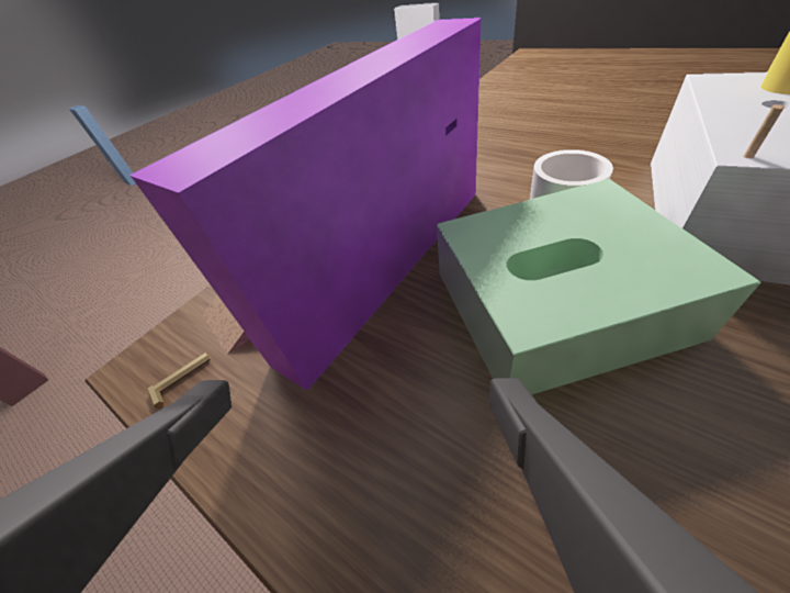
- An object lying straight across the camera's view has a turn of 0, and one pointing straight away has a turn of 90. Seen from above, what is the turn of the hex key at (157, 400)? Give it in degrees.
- approximately 41 degrees
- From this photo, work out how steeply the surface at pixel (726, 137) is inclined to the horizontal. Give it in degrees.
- approximately 0 degrees
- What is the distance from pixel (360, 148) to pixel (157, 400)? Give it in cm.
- approximately 18.0cm
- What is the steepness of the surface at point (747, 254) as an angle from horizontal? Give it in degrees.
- approximately 90 degrees
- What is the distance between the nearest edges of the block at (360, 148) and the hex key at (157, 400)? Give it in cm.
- approximately 4.1cm
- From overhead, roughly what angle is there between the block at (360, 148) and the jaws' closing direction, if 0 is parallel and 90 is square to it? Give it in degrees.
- approximately 56 degrees
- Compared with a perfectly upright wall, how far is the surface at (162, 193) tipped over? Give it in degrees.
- approximately 1 degree
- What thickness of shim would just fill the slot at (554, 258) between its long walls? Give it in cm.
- approximately 2.2cm
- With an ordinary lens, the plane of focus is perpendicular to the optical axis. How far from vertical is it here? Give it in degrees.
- approximately 46 degrees
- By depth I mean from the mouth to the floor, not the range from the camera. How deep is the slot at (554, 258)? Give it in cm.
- approximately 2.0cm
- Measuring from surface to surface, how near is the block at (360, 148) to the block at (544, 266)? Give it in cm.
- approximately 2.1cm
